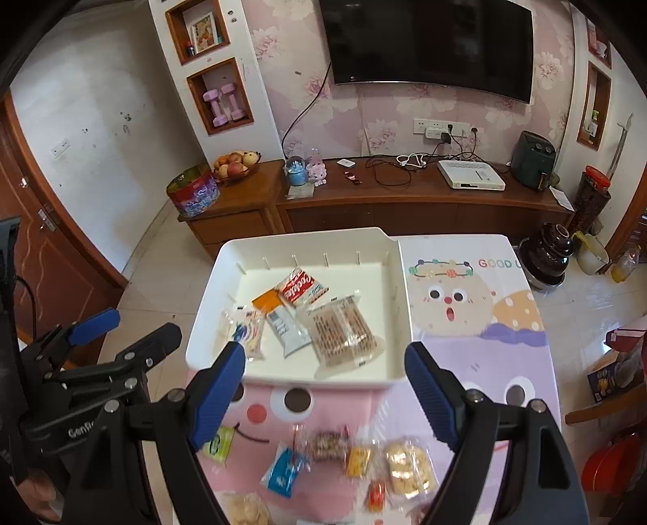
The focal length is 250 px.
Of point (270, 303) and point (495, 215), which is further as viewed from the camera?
point (495, 215)

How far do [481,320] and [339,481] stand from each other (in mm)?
329

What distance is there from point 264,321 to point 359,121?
45.44 inches

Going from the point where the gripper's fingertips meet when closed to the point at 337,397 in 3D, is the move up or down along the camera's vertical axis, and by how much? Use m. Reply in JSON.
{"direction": "down", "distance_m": 0.134}

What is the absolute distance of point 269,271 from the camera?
1.567 feet

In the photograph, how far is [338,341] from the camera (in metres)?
0.327

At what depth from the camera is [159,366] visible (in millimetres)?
1086

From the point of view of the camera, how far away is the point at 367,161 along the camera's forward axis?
4.029 feet

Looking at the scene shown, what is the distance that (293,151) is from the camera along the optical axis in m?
1.267

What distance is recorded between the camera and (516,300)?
0.350 metres

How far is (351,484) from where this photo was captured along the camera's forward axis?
24.3 centimetres

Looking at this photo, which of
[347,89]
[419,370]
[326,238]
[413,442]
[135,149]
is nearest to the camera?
[419,370]

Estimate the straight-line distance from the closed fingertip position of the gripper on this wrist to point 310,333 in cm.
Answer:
25.2

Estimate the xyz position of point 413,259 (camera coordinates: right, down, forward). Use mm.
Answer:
(167, -35, 442)

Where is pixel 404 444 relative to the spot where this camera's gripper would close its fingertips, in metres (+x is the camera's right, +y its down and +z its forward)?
(0.100, 0.174, 0.119)

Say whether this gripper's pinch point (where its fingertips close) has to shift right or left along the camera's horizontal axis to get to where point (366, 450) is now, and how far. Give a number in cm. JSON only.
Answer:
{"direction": "right", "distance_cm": 5.3}

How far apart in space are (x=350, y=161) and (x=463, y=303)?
3.628 ft

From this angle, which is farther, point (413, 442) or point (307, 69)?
point (307, 69)

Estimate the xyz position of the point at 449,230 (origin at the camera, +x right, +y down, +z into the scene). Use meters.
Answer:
(0.647, -0.246, 1.154)

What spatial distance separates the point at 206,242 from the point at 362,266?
101.4 cm

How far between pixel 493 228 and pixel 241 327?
1309 mm

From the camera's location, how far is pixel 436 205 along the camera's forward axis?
1.029 m

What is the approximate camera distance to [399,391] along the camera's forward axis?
313 millimetres

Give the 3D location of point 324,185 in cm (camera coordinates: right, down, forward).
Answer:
(0.1, -44.5, 113.7)

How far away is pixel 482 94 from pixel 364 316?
4.388ft

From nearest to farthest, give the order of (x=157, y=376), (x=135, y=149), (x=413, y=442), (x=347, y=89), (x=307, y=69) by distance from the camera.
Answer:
(x=413, y=442) < (x=307, y=69) < (x=347, y=89) < (x=157, y=376) < (x=135, y=149)

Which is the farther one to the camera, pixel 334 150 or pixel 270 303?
pixel 334 150
